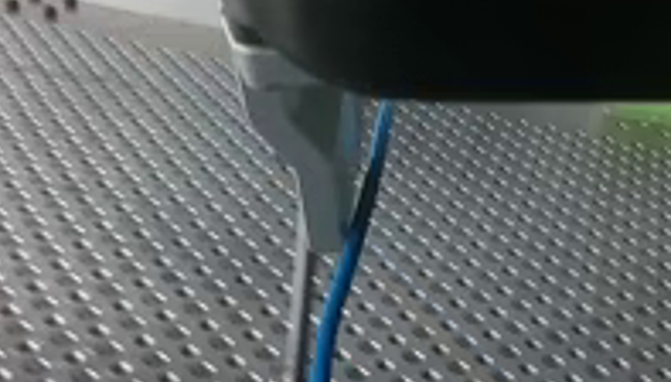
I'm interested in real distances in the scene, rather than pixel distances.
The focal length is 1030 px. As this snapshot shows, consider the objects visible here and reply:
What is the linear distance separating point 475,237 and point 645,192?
140 millimetres

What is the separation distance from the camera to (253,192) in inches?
22.99

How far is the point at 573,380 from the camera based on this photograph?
0.457m

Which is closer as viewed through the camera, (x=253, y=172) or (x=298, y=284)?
(x=298, y=284)

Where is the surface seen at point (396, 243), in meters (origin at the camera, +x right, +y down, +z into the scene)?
(0.033, 0.028, 0.551)

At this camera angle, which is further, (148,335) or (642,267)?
(642,267)

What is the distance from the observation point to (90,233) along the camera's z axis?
1.741 ft

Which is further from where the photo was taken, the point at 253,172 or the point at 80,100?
the point at 80,100

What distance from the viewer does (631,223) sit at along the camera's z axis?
0.597 metres

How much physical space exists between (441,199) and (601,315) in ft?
0.448

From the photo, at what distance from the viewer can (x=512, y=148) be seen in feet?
2.246

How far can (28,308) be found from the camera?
46.9cm

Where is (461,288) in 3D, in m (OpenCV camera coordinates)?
(0.063, 0.049, 0.516)

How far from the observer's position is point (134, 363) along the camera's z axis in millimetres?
440

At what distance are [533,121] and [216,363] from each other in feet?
1.190

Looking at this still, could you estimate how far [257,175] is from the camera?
0.605 meters

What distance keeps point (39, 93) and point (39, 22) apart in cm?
13.0
